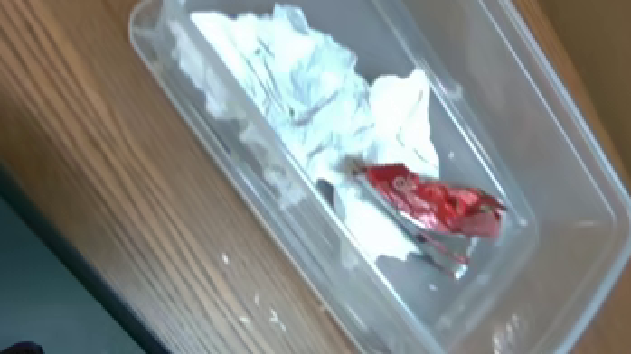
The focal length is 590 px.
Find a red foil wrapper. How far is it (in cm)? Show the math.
Location: (443, 208)
Endpoints: (419, 227), (435, 178)
Span in the image = √((435 - 419)² + (227 - 178)²) = 52 px
Real span ≈ 3.6 cm
Distance = focal length × real span / span in the image = 590 × 3.6 / 52 = 40.8 cm
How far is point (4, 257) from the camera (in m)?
0.320
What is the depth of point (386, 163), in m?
0.375
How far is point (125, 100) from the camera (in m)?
0.361
